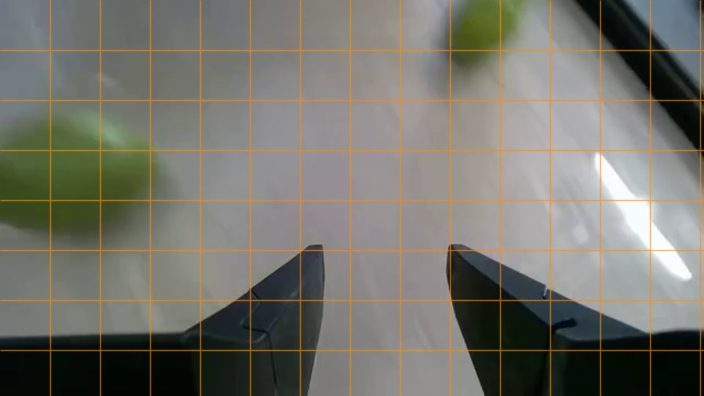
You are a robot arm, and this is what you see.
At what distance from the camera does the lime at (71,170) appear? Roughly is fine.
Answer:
13 centimeters
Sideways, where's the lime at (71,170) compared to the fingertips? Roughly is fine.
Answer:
12 centimeters left
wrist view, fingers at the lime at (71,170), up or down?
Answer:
up
